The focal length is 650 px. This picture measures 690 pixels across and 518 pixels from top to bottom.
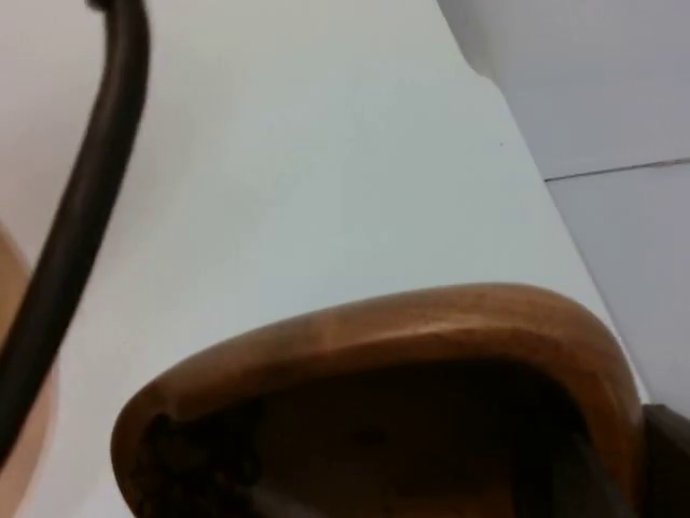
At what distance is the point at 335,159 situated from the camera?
1.421 feet

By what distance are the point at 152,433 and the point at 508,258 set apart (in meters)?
0.511

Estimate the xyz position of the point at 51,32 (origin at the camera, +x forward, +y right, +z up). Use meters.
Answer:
(0.300, -0.132, 0.111)

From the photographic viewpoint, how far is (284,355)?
10.4 cm

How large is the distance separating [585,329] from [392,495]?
5.4cm

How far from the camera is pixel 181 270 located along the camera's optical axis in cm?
34.4

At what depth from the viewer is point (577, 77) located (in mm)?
549

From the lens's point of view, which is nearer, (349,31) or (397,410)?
(397,410)

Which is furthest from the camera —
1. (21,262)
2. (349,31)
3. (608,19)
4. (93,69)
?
(608,19)

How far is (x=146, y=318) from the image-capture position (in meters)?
0.328

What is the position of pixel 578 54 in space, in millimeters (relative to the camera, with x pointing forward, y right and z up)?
(533, 188, 180)

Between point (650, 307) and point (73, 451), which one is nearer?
point (73, 451)

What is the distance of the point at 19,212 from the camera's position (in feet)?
0.942

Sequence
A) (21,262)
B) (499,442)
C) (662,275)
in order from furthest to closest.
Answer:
(662,275) → (21,262) → (499,442)

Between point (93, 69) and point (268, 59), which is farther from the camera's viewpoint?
point (268, 59)

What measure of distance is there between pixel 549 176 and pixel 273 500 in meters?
0.575

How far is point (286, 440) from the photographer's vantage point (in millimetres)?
125

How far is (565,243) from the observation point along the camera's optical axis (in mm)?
675

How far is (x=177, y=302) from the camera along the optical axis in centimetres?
34.1

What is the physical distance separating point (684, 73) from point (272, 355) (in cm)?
50.4

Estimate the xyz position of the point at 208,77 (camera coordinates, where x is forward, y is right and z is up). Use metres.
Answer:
(0.363, -0.074, 0.110)

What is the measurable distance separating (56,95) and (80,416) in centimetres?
14.6

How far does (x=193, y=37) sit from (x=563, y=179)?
0.408 meters
